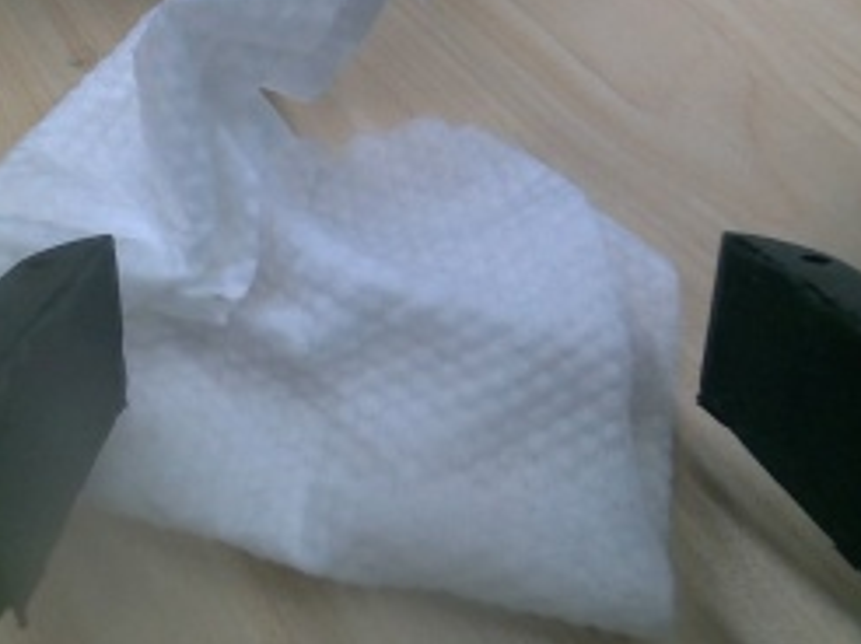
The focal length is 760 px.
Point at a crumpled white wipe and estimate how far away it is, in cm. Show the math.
Location: (306, 337)
Edges: (71, 96), (508, 607)
Apparent size = √((508 − 71)² + (607 − 96)²) = 672 px
Physical size ≈ 9.8 cm
Distance = focal length × physical size ÷ apparent size = 760 × 9.8 ÷ 672 = 11.1 cm
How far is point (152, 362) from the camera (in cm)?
10.4
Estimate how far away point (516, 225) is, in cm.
12.3
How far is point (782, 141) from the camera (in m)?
0.14
